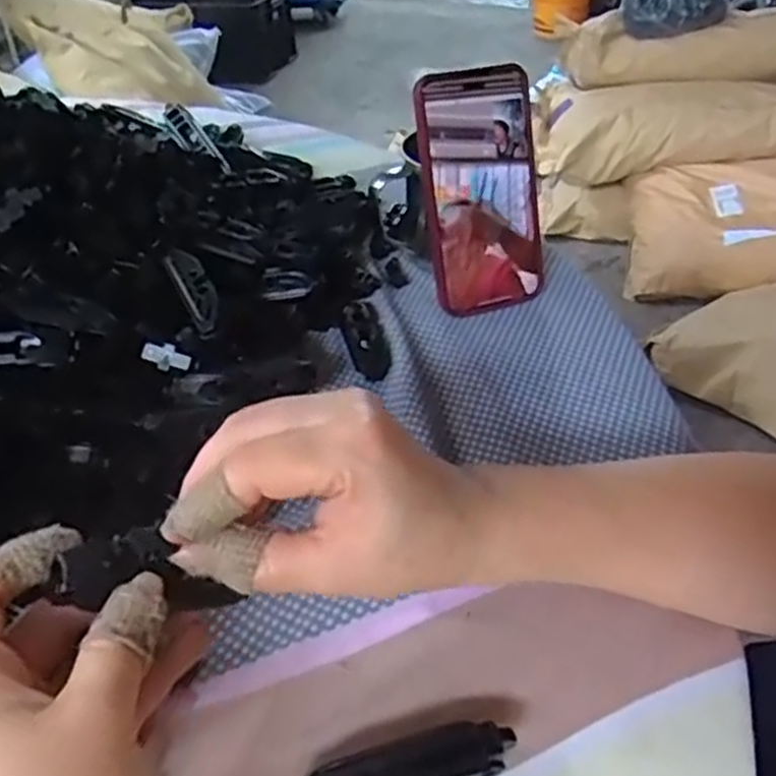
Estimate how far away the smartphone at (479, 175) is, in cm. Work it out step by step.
Opposite edges: (469, 69), (490, 310)
Actual size across the line of sight ≈ 15.7 cm
Size in the image = √((490 − 469)² + (310 − 69)²) = 242 px
Focal length ≈ 800 px
Distance = focal length × actual size ÷ size in the image = 800 × 15.7 ÷ 242 = 51.9 cm
